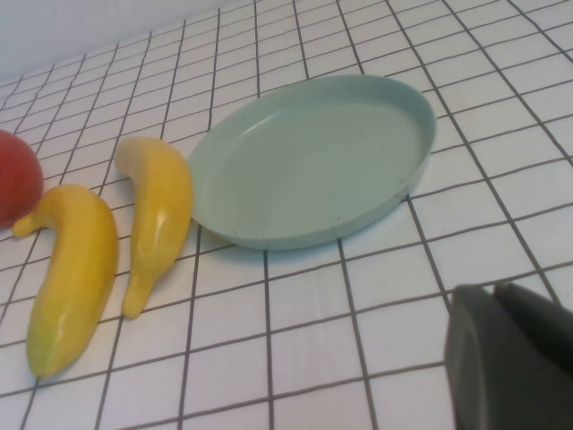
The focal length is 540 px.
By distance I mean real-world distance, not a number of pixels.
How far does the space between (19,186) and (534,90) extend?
1.376 ft

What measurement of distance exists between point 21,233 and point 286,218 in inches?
9.51

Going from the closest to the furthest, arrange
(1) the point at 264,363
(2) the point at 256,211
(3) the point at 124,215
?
(1) the point at 264,363, (2) the point at 256,211, (3) the point at 124,215

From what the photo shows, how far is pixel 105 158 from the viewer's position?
1.765 feet

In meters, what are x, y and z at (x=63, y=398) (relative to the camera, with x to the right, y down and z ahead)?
(-0.130, 0.101, 0.322)

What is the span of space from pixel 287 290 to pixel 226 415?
0.083m

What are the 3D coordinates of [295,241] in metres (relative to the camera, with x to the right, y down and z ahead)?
(0.006, 0.009, 0.342)

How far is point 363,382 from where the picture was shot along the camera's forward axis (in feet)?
0.886

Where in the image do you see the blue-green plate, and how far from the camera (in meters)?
(309, 161), 0.423 meters

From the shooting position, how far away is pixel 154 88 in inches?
25.00

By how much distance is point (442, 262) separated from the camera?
0.312m

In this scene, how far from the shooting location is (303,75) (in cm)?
54.6

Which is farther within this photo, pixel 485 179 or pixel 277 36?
pixel 277 36

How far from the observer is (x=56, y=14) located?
77.2 centimetres

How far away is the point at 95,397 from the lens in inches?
12.37

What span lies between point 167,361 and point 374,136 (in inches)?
8.95

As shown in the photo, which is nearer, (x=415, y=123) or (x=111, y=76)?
(x=415, y=123)

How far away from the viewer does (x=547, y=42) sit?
45.5 cm
